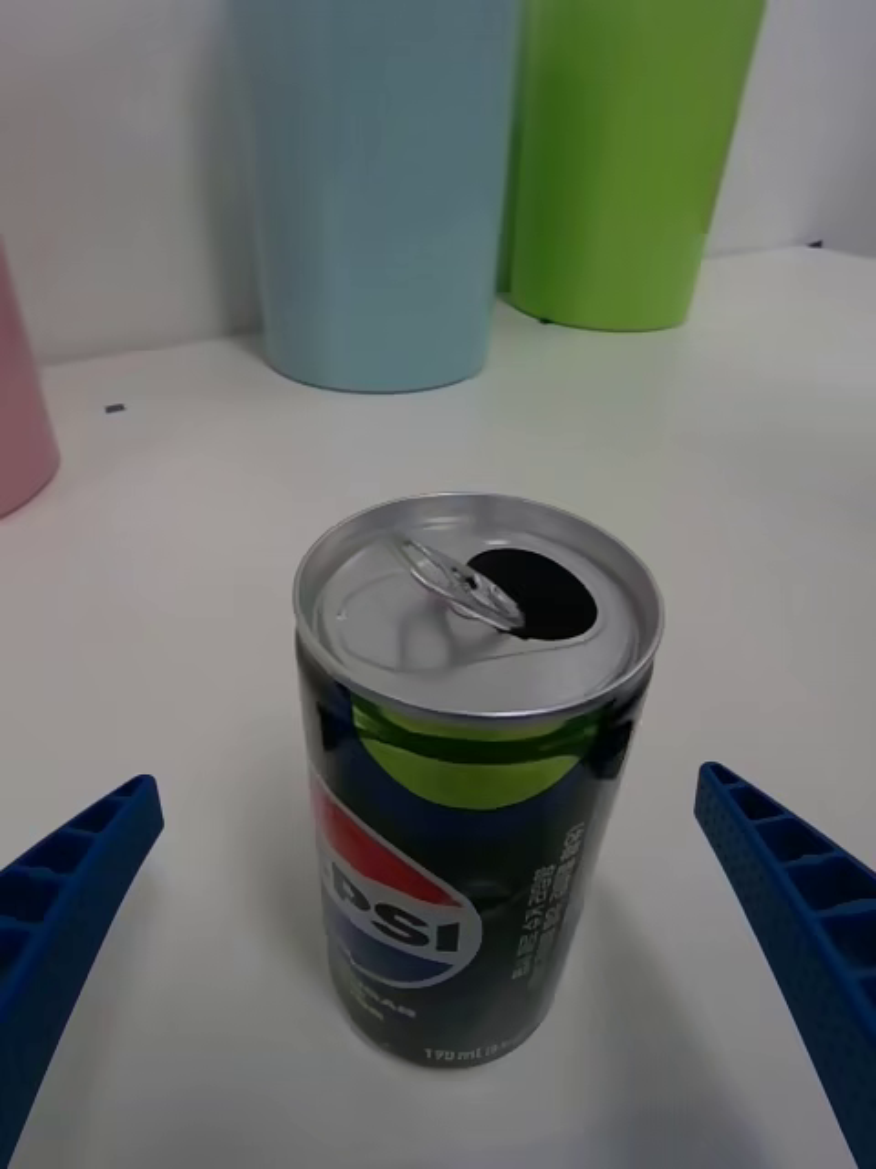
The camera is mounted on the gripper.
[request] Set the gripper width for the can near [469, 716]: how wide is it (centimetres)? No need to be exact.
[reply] Approximately 5 cm
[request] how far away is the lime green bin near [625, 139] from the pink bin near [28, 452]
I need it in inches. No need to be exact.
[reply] Approximately 17 in
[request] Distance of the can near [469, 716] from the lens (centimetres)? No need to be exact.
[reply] Approximately 8 cm
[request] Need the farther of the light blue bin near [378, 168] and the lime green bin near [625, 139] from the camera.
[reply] The lime green bin
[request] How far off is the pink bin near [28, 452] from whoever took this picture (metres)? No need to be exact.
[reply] Approximately 0.32 m
